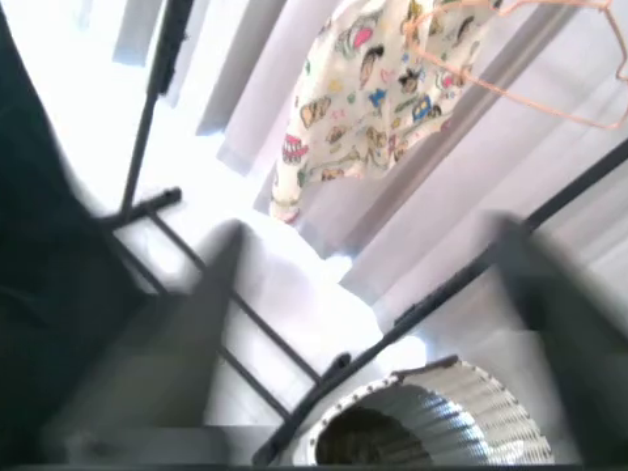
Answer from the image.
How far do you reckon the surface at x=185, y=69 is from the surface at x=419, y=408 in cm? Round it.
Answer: Around 116 centimetres.
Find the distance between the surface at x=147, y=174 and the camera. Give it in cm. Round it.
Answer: About 129 centimetres from the camera.
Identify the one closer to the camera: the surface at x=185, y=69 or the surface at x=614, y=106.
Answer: It looks like the surface at x=614, y=106 is nearer.
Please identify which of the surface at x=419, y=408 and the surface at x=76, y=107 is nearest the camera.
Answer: The surface at x=419, y=408, it seems.
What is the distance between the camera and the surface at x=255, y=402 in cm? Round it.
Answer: The depth is 105 centimetres.
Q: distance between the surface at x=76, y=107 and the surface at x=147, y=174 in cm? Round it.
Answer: ~30 centimetres
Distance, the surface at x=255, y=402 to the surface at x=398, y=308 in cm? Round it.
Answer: Close to 46 centimetres.
